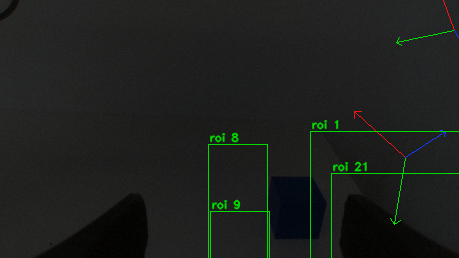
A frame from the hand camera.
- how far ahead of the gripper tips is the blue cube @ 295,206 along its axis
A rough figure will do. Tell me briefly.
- The blue cube @ 295,206: 188mm.
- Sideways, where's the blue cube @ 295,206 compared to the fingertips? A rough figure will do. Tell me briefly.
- 63mm right to line up with the blue cube @ 295,206.
